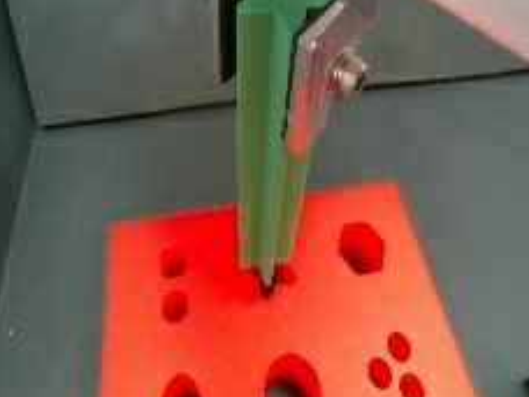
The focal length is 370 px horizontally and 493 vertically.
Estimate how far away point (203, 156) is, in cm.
37.4
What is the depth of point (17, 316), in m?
0.292
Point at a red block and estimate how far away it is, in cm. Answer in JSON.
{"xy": [356, 323], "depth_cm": 24.4}
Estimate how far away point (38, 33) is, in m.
0.370
